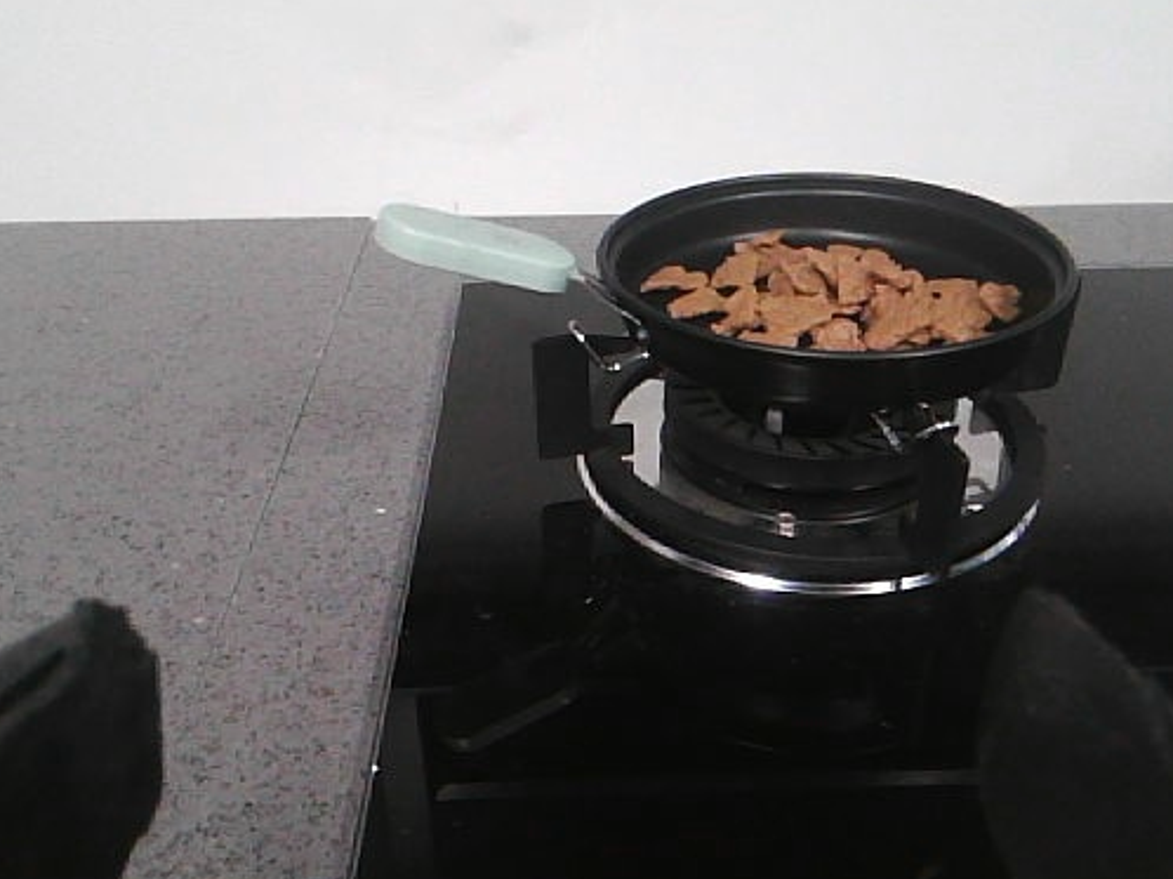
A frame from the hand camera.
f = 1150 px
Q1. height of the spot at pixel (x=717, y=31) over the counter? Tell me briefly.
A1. Measured up from the counter, the spot at pixel (x=717, y=31) is at 102 mm.

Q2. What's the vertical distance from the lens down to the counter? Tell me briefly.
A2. The lens's height over the counter is 258 mm.

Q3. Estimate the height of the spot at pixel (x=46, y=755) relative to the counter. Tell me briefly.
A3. Relative to the counter, the height of the spot at pixel (x=46, y=755) is 197 mm.

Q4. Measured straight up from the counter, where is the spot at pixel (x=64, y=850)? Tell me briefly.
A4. Measured up from the counter, the spot at pixel (x=64, y=850) is at 189 mm.

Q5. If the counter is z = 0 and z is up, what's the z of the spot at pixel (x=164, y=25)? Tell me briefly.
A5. Relative to the counter, the height of the spot at pixel (x=164, y=25) is 109 mm.

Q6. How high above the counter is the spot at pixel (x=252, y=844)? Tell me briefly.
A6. The spot at pixel (x=252, y=844) is 0 mm above the counter.

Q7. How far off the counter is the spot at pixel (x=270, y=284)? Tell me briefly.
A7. Relative to the counter, the height of the spot at pixel (x=270, y=284) is 0 mm.

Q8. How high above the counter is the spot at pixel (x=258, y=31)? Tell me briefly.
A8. Relative to the counter, the height of the spot at pixel (x=258, y=31) is 105 mm.

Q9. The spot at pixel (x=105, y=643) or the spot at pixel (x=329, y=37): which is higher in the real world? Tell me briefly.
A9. The one that's higher is the spot at pixel (x=105, y=643).

